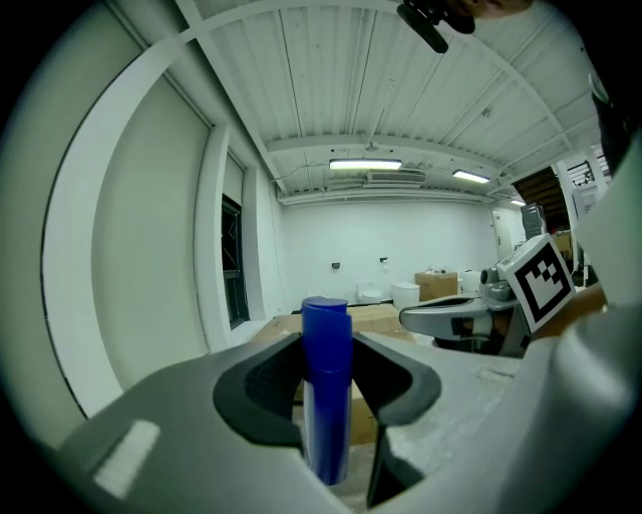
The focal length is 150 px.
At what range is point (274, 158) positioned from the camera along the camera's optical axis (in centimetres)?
193.5

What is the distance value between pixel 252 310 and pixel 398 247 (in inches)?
115.77

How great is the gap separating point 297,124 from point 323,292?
268.6 cm

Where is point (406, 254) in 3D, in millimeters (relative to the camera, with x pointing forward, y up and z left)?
(3002, 108, -1832)

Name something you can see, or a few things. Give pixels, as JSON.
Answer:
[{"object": "bottle", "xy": [325, 386]}]

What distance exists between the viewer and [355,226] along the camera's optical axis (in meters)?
3.023

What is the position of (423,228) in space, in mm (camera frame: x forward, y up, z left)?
(3004, 704, -2308)

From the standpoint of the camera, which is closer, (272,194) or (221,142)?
(221,142)

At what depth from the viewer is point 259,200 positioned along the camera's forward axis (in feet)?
6.075

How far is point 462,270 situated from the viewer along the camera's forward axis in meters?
2.944

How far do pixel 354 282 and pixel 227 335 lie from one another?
2.460 m

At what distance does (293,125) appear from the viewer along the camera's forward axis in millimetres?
1495

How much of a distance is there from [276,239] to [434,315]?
252.0 centimetres

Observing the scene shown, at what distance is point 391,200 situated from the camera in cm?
299.7

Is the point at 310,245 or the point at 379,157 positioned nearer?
the point at 379,157

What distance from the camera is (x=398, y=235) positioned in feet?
9.877

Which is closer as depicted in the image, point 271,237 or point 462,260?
point 271,237

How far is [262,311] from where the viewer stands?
5.619ft
